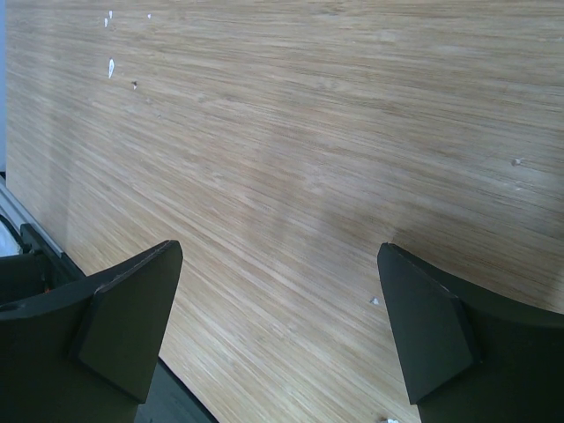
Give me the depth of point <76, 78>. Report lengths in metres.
Approximately 0.356 m

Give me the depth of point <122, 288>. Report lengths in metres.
Approximately 0.098 m

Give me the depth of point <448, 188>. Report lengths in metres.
Approximately 0.138 m

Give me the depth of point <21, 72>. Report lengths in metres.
Approximately 0.467 m

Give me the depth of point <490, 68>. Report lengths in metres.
Approximately 0.125 m

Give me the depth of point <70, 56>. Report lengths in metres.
Approximately 0.363 m

